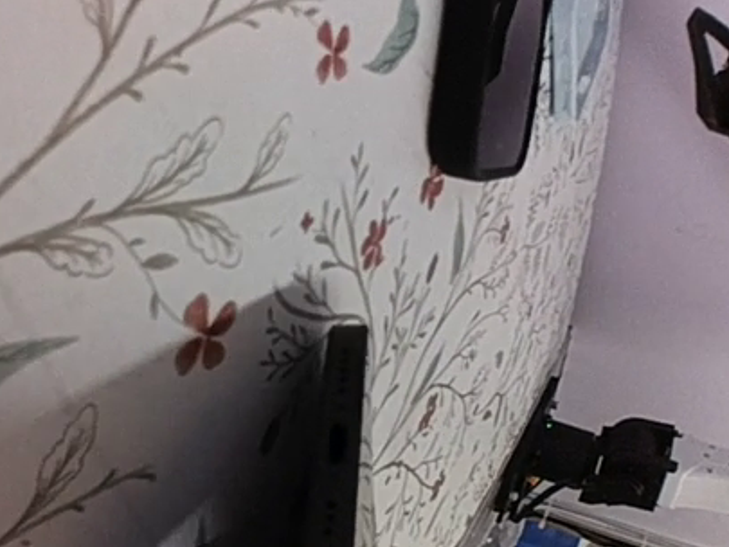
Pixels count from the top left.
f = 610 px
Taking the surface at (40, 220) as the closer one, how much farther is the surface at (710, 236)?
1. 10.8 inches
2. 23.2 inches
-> 2
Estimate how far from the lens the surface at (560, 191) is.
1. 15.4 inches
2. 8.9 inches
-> 1
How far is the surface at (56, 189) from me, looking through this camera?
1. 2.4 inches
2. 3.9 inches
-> 1
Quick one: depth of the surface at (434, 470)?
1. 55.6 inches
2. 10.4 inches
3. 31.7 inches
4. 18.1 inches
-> 2
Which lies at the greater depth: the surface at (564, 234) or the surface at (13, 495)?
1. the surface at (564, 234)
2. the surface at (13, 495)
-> 1
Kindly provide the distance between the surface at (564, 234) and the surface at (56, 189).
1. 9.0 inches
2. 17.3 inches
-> 2
